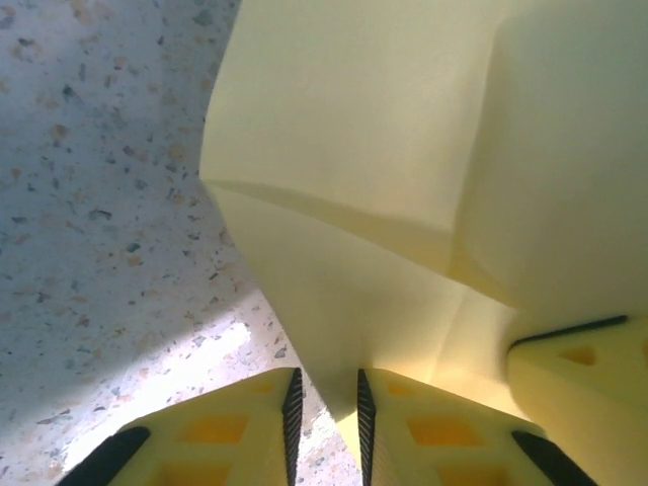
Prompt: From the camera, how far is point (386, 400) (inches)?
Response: 3 in

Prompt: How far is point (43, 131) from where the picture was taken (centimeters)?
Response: 8 cm

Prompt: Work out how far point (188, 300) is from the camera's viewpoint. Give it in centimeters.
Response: 11 cm

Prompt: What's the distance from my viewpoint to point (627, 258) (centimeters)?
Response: 10 cm

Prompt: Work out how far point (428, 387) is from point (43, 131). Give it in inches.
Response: 4 in

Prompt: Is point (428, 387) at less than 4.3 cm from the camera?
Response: no

